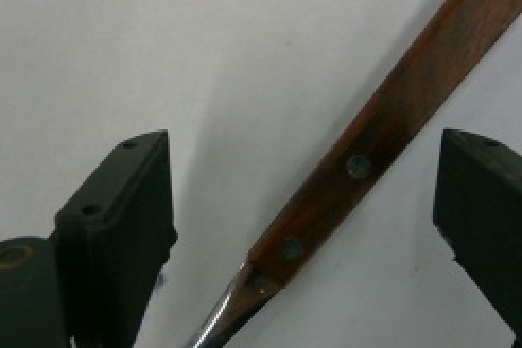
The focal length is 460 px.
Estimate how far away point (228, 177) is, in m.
0.125
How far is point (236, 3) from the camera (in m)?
0.120
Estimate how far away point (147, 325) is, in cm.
12.8
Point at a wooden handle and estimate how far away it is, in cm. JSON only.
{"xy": [486, 1], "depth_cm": 11.3}
